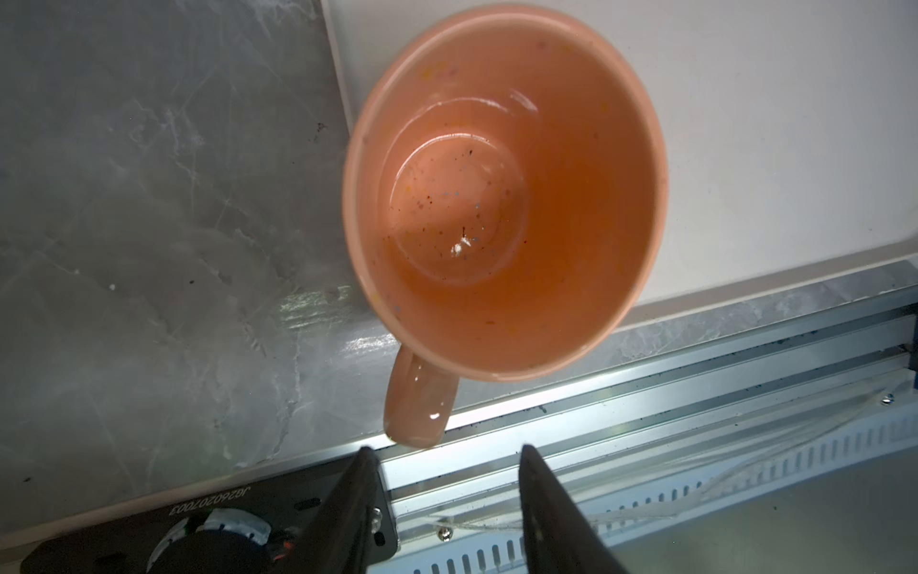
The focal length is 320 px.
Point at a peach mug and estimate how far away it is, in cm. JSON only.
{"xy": [505, 166], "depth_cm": 15.8}
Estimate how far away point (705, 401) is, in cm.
23.2
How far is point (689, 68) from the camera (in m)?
0.179
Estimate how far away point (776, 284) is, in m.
0.211
